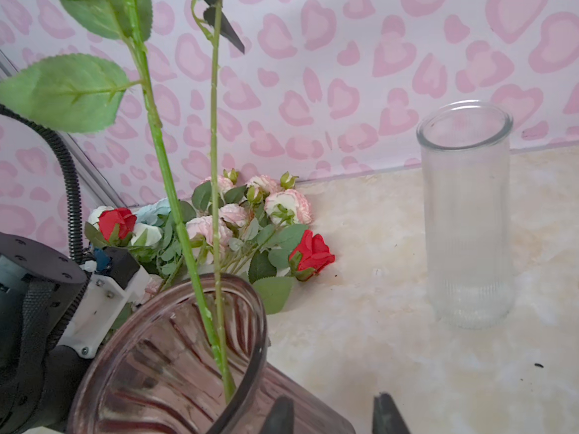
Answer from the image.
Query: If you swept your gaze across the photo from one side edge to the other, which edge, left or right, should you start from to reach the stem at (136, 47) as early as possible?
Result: left
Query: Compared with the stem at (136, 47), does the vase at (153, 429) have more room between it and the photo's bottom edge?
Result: no
